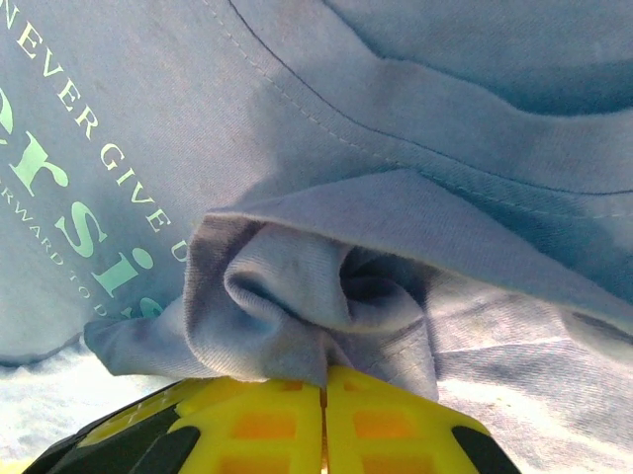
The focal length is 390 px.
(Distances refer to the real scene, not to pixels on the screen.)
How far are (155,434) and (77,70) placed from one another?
0.119 m

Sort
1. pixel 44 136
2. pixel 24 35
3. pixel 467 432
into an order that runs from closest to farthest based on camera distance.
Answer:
1. pixel 467 432
2. pixel 24 35
3. pixel 44 136

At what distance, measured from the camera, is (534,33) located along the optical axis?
72 mm

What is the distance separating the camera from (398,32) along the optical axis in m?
0.082

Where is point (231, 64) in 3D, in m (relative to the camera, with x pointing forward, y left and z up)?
(0.102, 0.023, 0.047)

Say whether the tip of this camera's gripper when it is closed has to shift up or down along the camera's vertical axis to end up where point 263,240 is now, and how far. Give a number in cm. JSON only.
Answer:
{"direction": "up", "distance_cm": 3.5}

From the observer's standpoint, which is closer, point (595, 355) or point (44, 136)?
point (595, 355)

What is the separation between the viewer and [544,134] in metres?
0.079

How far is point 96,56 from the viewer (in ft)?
0.398

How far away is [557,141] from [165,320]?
0.134m

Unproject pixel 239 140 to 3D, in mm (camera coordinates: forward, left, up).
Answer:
(112, 23, 29)

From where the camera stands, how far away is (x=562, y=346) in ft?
0.310

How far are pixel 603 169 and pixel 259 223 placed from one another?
2.86 inches

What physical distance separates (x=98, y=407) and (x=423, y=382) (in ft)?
0.742

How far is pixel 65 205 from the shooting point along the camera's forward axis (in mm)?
168

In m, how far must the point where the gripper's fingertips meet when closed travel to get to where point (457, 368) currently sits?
0.042

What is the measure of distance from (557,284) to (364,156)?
2.04 inches

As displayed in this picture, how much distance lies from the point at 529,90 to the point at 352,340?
0.070 m

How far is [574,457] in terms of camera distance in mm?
111

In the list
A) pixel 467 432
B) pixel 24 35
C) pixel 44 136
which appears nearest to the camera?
pixel 467 432

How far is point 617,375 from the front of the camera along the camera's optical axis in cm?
9.2

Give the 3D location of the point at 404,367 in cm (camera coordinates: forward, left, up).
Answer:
(11.0, -2.4, -3.6)

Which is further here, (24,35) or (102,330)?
(102,330)

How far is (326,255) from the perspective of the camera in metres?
0.082

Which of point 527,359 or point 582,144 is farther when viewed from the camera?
point 527,359

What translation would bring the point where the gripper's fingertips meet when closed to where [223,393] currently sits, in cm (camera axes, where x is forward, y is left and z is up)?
(2.3, 3.0, -1.2)

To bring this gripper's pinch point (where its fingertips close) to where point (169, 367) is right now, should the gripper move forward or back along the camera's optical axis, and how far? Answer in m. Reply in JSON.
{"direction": "forward", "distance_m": 0.044}
